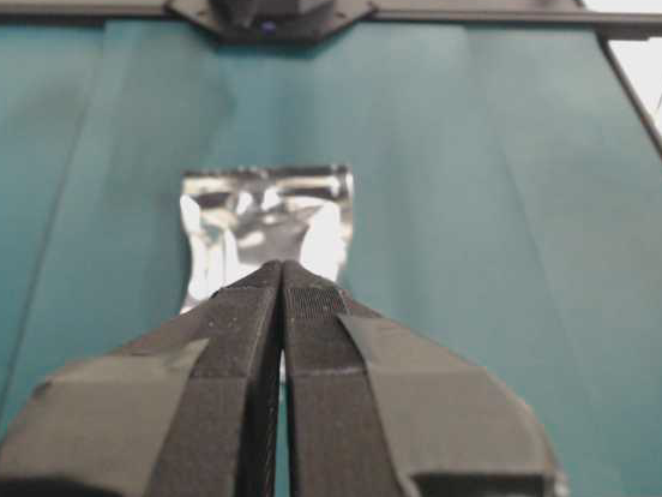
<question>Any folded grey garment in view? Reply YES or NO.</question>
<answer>NO.</answer>
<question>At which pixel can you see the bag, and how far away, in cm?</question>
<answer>(266, 221), 56.6 cm</answer>
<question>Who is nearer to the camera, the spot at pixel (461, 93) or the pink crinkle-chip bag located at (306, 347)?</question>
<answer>Pink crinkle-chip bag not found.</answer>
